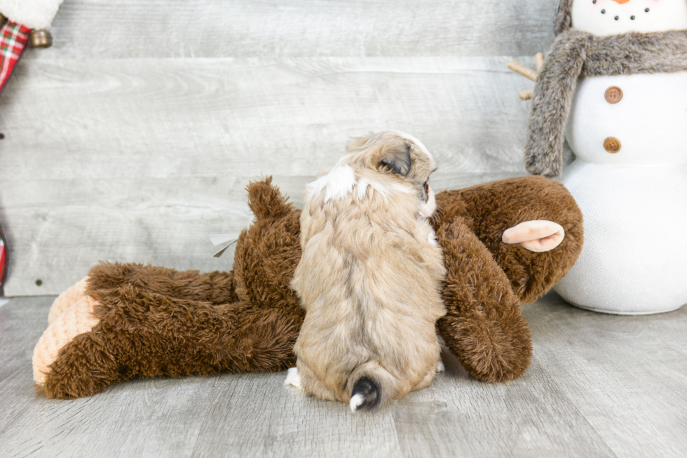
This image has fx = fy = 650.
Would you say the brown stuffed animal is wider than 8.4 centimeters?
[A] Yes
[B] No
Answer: [A] Yes
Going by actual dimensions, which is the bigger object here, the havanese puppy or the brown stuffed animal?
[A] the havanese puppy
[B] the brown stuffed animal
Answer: [B] the brown stuffed animal
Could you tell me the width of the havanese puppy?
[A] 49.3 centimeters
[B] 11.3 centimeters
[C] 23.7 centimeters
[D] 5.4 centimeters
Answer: [B] 11.3 centimeters
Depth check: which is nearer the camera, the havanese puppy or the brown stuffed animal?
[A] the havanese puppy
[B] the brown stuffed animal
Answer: [A] the havanese puppy
